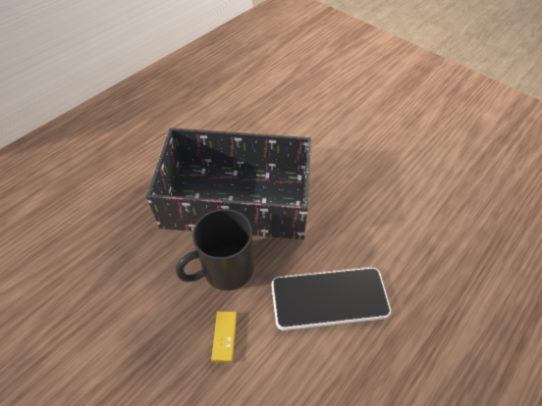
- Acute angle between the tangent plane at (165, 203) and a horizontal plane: 89 degrees
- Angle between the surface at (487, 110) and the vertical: 90 degrees
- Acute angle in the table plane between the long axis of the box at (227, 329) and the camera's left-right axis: 88 degrees
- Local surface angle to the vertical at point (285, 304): 90 degrees
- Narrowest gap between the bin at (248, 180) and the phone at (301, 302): 5.8 centimeters
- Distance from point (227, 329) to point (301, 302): 10.1 centimeters
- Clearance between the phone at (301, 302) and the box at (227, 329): 4.9 centimeters
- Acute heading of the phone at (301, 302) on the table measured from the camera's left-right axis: 6 degrees
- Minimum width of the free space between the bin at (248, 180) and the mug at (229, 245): 1.9 centimeters
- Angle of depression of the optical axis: 54 degrees
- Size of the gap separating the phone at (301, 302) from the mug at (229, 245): 3.0 centimeters
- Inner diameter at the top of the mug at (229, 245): 6.8 centimeters
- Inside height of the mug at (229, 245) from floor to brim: 8.6 centimeters
